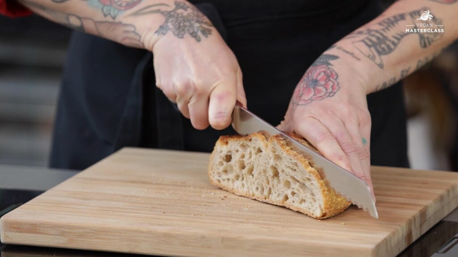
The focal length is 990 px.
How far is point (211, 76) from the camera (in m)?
1.296
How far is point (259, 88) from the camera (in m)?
1.541
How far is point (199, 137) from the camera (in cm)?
155.3
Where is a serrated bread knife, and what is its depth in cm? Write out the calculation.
Pixel: (327, 166)
Opposite edges: (233, 110), (378, 214)
Apparent size = sqrt((378 - 233)^2 + (214 - 110)^2) = 178 px
Physical size: about 22.0 cm
Distance = focal length * physical size / apparent size = 990 * 22.0 / 178 = 122.4 cm
